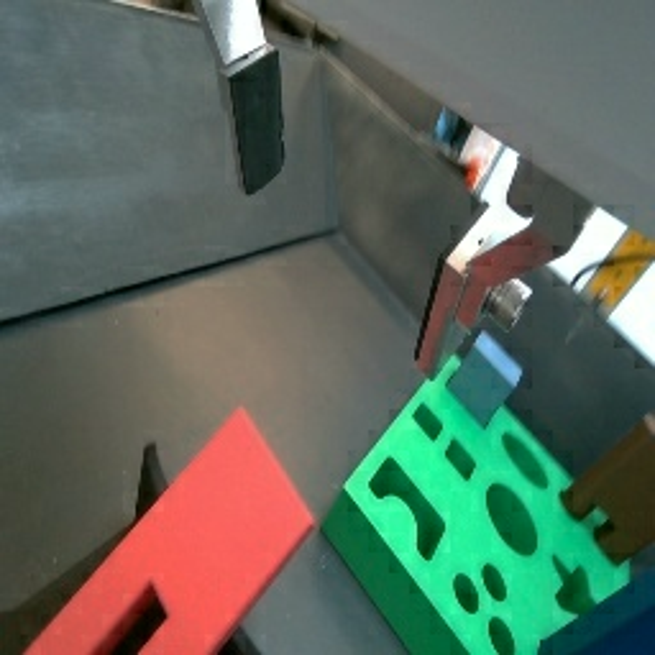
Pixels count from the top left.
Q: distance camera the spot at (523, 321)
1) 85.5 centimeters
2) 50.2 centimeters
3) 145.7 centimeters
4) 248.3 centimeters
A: 2) 50.2 centimeters
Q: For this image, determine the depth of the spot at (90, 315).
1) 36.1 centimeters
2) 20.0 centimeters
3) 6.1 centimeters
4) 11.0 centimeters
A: 1) 36.1 centimeters
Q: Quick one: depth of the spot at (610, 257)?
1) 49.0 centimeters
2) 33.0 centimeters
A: 1) 49.0 centimeters
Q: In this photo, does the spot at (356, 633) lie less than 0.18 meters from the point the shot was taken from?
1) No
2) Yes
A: 1) No
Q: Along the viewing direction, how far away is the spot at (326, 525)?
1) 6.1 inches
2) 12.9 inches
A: 2) 12.9 inches
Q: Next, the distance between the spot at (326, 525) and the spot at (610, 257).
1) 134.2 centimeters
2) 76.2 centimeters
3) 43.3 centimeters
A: 3) 43.3 centimeters
